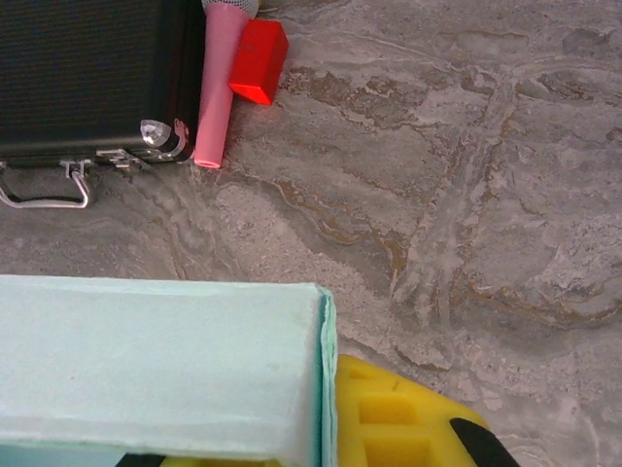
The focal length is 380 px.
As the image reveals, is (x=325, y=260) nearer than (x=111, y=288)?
No

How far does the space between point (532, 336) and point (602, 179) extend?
0.122 metres

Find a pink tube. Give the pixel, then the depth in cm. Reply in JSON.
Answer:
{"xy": [216, 88], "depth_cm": 31.2}

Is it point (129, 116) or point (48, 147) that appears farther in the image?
point (48, 147)

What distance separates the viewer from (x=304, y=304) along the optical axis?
0.073 metres

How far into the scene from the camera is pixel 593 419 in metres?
0.245

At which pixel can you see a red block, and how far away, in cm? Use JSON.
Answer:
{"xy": [258, 60], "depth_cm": 30.6}

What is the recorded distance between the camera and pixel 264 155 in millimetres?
324

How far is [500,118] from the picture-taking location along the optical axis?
289 mm

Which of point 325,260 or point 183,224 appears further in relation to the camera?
point 183,224

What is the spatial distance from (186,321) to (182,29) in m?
0.301

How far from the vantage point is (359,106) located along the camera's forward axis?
0.314 m

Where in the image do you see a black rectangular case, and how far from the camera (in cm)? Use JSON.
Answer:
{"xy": [88, 68], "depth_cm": 29.6}

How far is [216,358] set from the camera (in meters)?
0.061

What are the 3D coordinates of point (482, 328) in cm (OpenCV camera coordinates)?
(12.1, 6.7, 26.7)

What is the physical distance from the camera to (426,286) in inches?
11.02

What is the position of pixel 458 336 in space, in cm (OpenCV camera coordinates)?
(10.4, 7.3, 27.0)

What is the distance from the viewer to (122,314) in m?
0.070

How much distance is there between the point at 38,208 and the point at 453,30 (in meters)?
0.411

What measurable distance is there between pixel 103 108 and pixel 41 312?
266 millimetres
